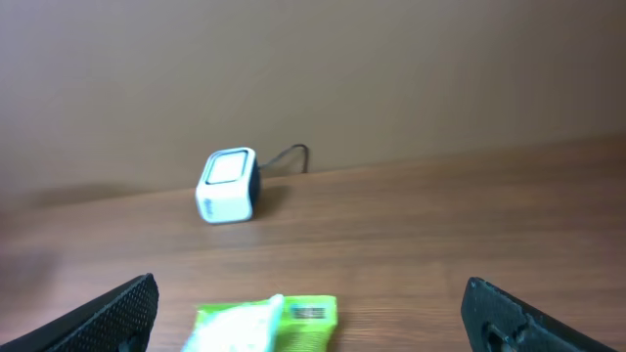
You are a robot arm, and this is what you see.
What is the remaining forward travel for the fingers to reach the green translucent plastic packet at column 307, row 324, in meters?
~0.138 m
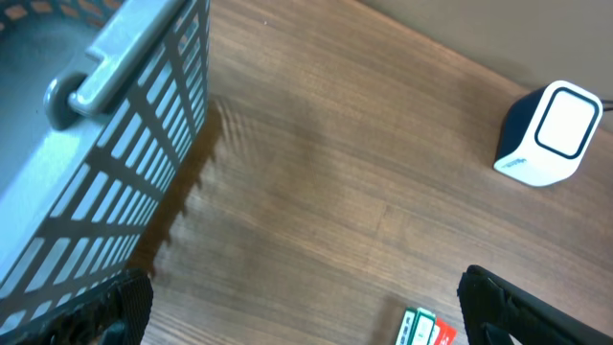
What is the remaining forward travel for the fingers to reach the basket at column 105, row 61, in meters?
~0.043 m
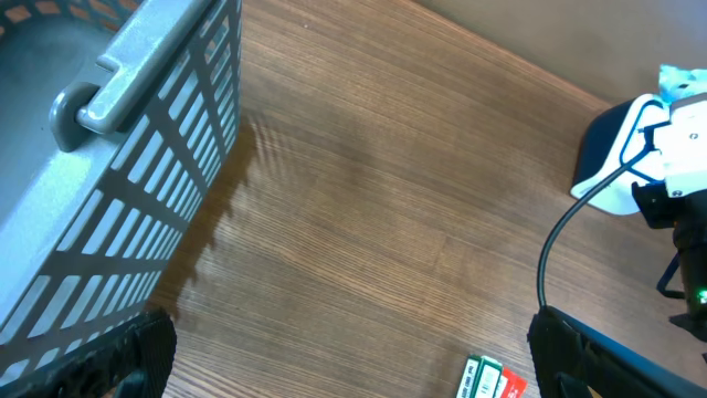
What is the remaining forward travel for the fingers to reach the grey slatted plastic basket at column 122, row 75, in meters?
~0.053 m
